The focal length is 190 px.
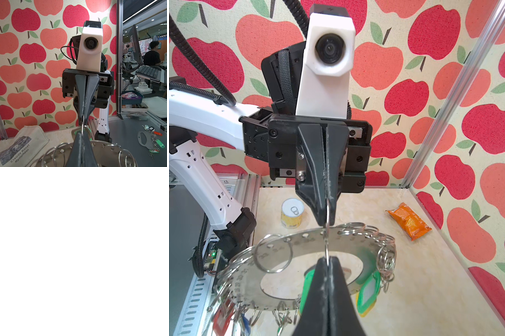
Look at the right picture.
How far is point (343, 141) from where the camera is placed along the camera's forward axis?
15.6 cm

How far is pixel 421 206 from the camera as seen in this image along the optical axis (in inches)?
35.72

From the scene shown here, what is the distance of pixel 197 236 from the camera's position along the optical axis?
54.3 cm

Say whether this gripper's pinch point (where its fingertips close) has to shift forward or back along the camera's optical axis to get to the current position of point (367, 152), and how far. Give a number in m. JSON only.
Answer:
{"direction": "forward", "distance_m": 0.104}

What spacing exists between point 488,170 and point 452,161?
13.7 cm

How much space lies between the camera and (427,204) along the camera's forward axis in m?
0.903

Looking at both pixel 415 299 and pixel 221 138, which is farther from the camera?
pixel 415 299

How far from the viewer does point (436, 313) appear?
1.829 ft

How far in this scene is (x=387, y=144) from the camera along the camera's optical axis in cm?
84.8

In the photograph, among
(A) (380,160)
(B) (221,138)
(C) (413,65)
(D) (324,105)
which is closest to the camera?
(D) (324,105)

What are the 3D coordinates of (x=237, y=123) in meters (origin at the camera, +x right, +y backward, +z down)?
(-0.145, -0.264, -0.061)

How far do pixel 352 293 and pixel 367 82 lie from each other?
0.597 metres

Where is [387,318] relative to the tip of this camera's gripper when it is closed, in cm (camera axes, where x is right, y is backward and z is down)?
(13.6, -42.0, 32.0)

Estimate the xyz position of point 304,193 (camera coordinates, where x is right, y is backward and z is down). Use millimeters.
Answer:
(-29, -164, 20)

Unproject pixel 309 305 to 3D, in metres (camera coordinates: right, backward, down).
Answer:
(-0.009, -0.066, 0.044)

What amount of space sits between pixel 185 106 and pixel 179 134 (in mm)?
101

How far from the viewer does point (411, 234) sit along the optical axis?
70.8 cm

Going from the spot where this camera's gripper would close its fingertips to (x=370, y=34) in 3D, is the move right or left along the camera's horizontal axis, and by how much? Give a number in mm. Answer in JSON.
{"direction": "right", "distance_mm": 108}

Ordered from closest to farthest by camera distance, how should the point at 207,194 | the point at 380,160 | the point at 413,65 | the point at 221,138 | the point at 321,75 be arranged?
the point at 321,75 → the point at 221,138 → the point at 207,194 → the point at 413,65 → the point at 380,160

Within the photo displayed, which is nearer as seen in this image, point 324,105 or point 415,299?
point 324,105

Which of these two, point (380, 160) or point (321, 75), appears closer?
point (321, 75)

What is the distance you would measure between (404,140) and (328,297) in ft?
2.824

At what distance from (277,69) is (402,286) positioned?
0.637 metres

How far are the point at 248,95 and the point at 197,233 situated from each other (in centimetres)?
43.0

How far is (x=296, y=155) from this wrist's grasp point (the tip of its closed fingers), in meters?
0.101

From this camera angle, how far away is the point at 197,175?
1.227 feet

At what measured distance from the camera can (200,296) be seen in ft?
1.457
